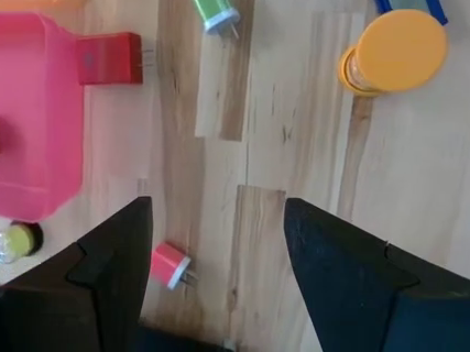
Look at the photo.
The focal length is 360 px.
[request] Align with the small pink block at (172, 264): left or right?
[A] left
[B] right
[reply] A
[request] How far should the end effector advance along its axis to be level with the small pink block at (172, 264)?
[A] 0.18 m
[B] 0.36 m
[C] 0.09 m
[D] 0.05 m
[reply] A
[request] how far is the small pink block at (172, 264) off the gripper line vertically in the hand cam
[A] 0.15 m down
[B] 0.15 m up
[reply] A
